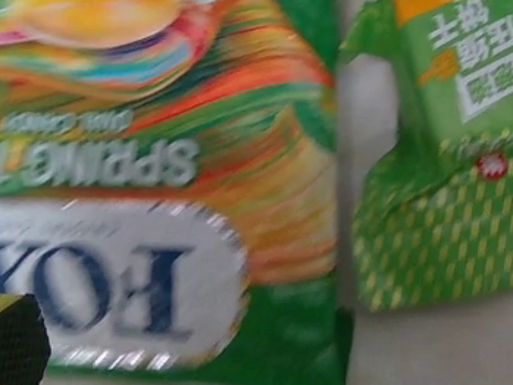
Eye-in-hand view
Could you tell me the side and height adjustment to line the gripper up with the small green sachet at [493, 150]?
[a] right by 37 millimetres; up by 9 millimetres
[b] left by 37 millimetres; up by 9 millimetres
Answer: a
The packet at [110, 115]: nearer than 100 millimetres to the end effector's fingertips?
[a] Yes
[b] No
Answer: a
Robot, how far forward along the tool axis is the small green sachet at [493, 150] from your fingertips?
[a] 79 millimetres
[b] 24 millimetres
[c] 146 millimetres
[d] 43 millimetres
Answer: d
